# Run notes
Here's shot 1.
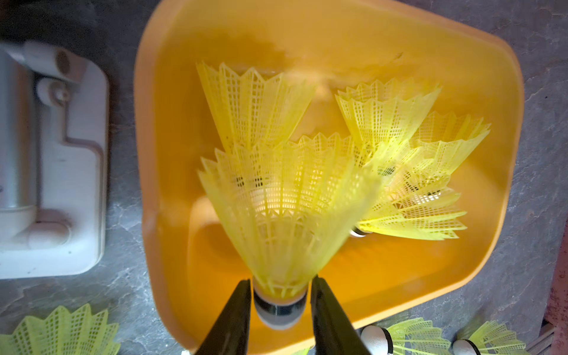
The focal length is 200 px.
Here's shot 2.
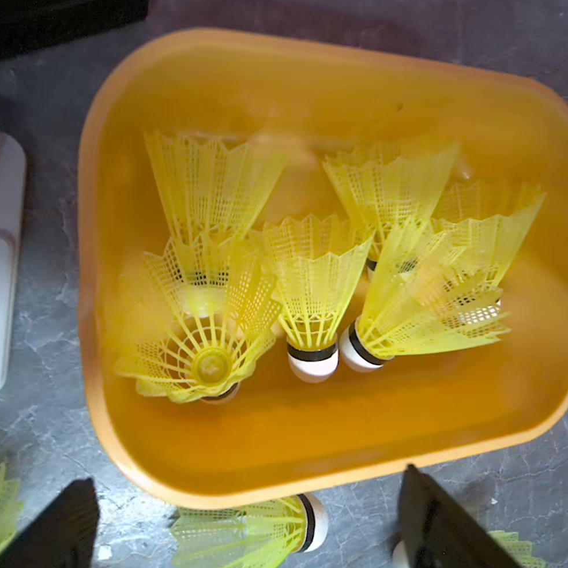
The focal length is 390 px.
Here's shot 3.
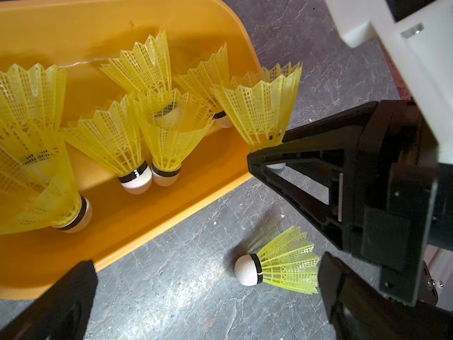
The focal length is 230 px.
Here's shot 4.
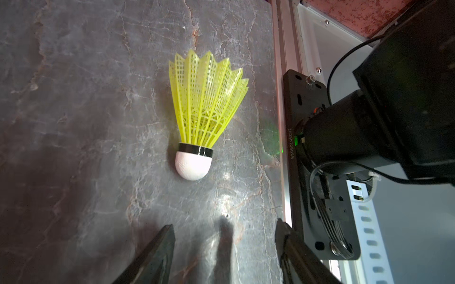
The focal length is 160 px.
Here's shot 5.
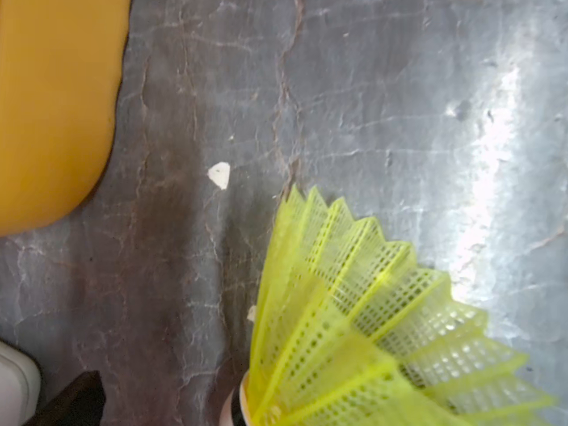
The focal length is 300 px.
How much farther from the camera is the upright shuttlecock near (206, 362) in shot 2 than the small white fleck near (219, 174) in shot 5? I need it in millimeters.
65
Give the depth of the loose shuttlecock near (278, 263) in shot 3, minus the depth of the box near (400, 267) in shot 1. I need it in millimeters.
76
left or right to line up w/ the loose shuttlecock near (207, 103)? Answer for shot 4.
left
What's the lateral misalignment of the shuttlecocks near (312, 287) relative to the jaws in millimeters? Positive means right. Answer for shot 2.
28
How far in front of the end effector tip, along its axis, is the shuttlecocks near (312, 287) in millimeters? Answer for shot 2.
86
